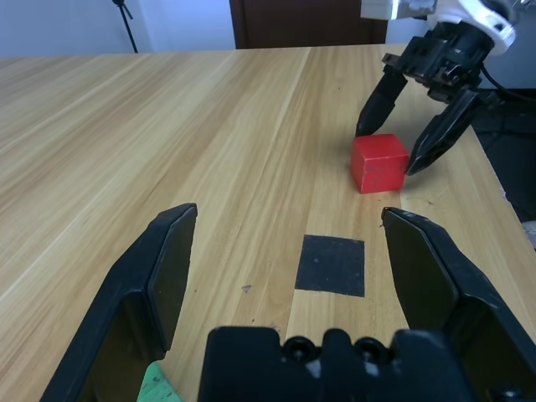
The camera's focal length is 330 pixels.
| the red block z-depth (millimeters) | 290 |
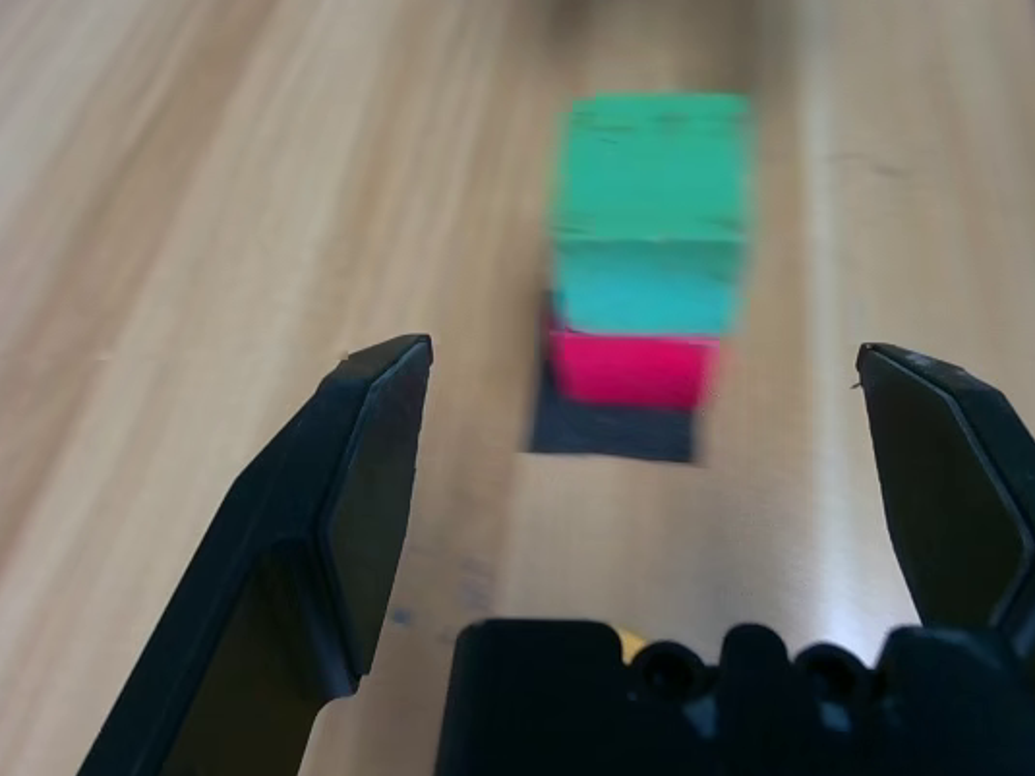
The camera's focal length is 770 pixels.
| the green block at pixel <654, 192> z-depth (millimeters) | 157 |
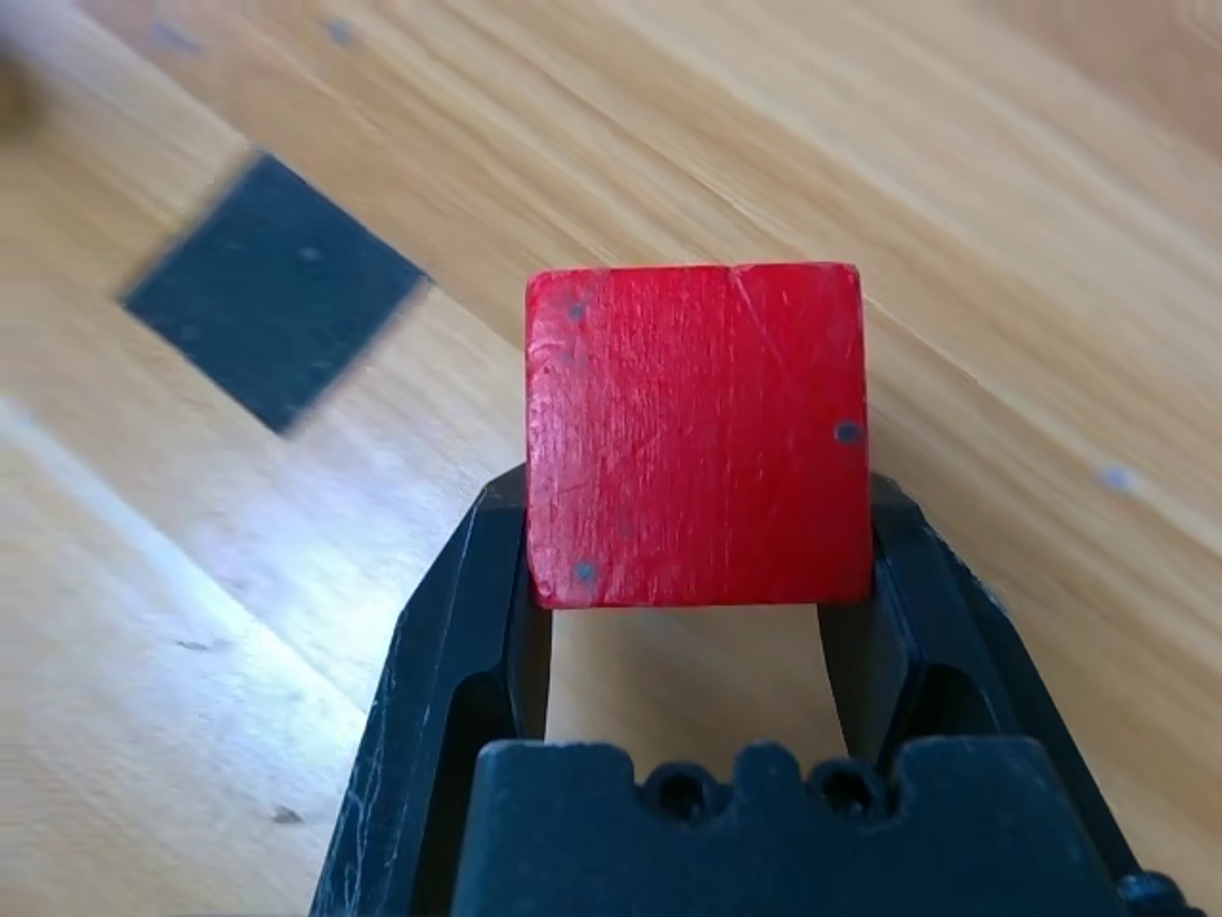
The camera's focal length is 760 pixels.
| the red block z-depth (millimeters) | 92 |
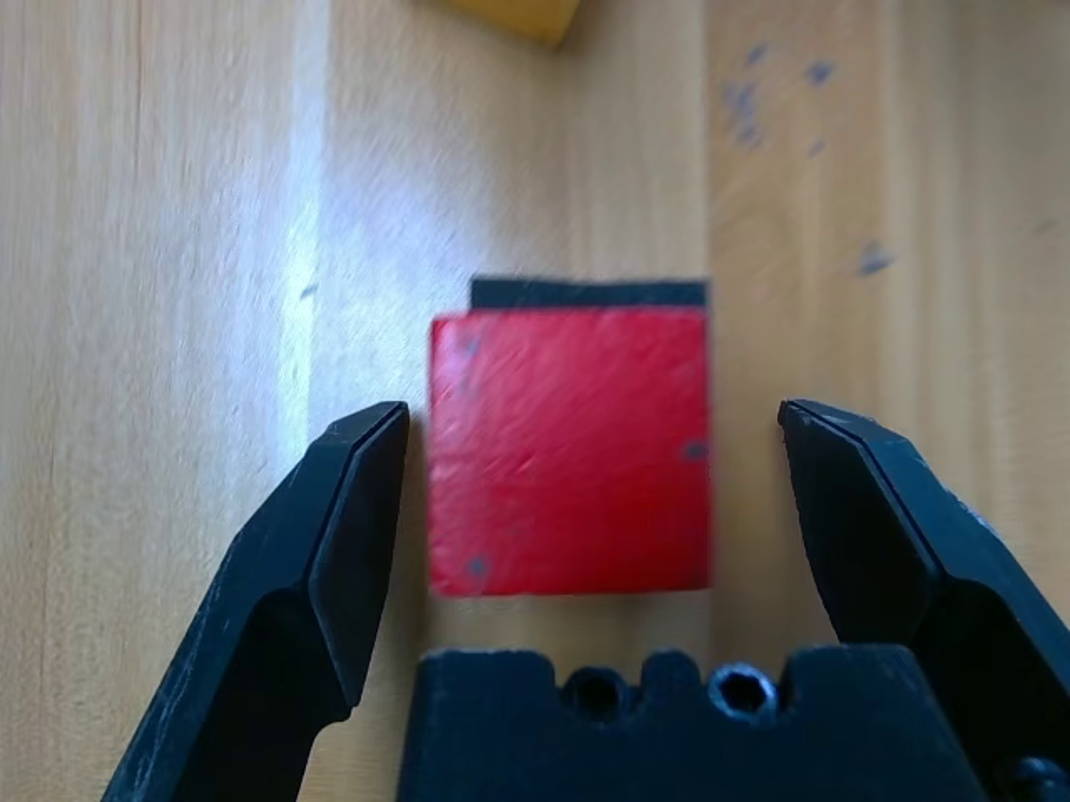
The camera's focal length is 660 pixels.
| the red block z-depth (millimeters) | 93 |
